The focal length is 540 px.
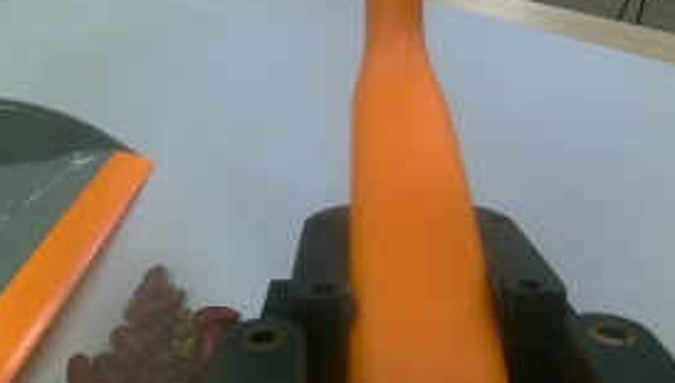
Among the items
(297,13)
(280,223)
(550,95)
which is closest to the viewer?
(280,223)

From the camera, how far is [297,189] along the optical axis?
226 millimetres

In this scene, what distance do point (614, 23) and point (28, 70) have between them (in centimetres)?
40.0

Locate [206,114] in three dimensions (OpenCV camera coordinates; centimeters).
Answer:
(-6.6, -3.8, 27.6)

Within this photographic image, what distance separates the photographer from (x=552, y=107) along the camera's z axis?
10.65 inches

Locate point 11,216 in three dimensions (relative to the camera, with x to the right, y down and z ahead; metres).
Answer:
(-0.126, 0.010, 0.210)

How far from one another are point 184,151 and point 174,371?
119 mm

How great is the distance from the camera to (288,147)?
251mm

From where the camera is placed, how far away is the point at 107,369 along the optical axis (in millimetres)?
160

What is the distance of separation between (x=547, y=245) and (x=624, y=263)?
27 mm

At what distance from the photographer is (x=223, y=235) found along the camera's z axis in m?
0.205

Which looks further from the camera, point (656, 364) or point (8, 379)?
point (8, 379)

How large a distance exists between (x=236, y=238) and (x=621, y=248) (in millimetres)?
143

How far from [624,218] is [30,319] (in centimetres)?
21.4

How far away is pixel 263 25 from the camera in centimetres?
36.3

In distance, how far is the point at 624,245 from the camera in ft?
0.632

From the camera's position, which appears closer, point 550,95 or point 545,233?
point 545,233

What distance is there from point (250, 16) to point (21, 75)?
0.484 feet

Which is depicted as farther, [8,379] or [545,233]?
[545,233]

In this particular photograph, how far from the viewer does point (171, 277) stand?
18.9cm

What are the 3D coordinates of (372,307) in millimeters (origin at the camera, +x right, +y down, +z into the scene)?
(5, 18, 82)

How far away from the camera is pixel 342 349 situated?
7.8 centimetres

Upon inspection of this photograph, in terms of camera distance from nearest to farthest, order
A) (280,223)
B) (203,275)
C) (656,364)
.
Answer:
(656,364) → (203,275) → (280,223)
